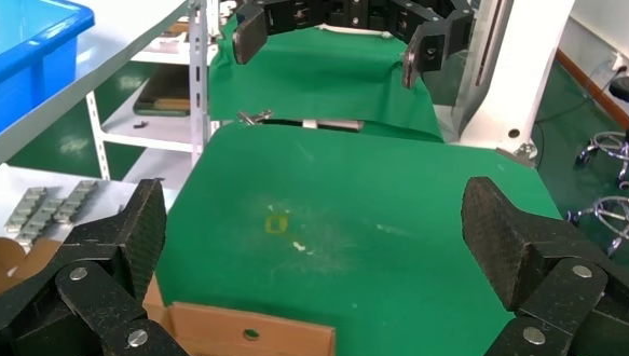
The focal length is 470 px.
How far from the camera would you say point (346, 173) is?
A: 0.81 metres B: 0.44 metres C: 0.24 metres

A

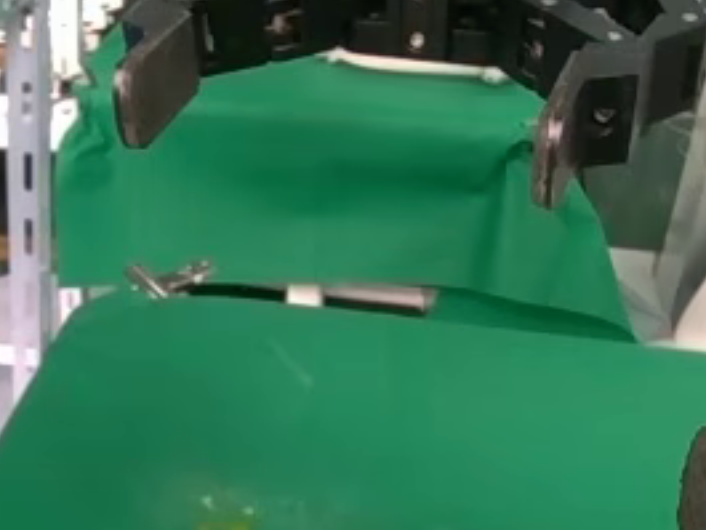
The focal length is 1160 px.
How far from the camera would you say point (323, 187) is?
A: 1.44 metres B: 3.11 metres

A

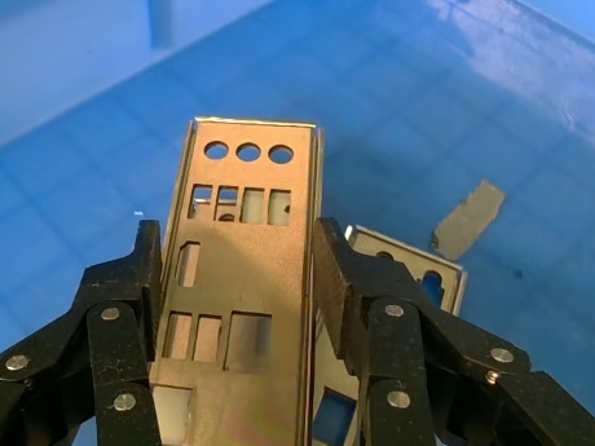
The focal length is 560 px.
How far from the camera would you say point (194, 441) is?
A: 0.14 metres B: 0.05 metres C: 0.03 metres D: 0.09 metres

A

